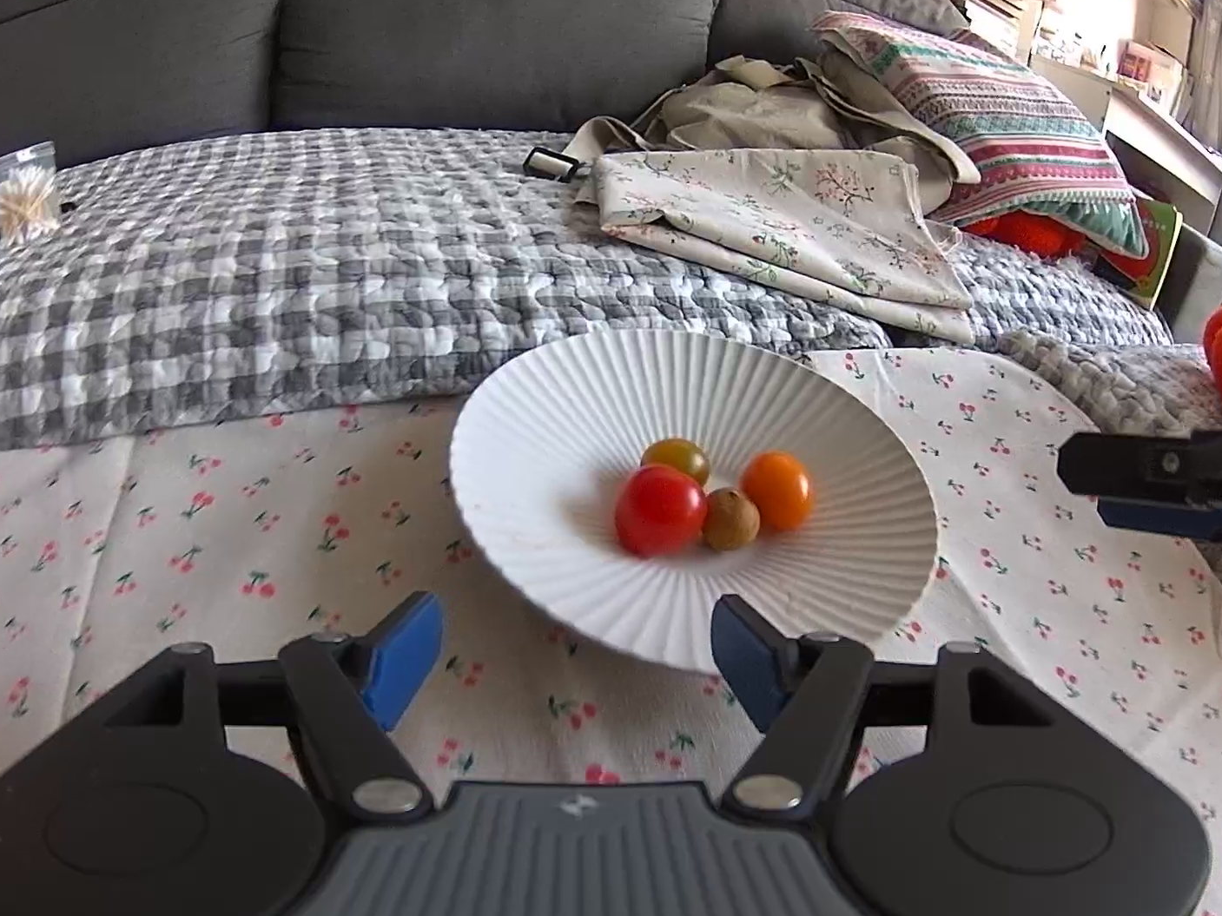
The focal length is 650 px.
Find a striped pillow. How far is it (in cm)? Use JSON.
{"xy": [1041, 157], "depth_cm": 50.3}
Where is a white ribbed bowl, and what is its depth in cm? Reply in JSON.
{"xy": [553, 431], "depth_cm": 30.4}
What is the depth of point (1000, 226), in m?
0.62
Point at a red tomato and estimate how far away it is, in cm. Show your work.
Location: (660, 510)
Edges: (639, 555), (680, 472)
Span in the image = √((680 − 639)² + (555 − 472)²) = 93 px
Actual span ≈ 3.9 cm
Distance = focal length × actual span ÷ span in the image = 650 × 3.9 ÷ 93 = 27.3 cm
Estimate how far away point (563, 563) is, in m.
0.24
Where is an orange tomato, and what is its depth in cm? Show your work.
Location: (776, 478)
Edges: (757, 455), (801, 523)
Span in the image = √((801 − 757)² + (523 − 455)²) = 81 px
Actual span ≈ 3.7 cm
Distance = focal length × actual span ÷ span in the image = 650 × 3.7 ÷ 81 = 29.7 cm
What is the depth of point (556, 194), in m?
0.50
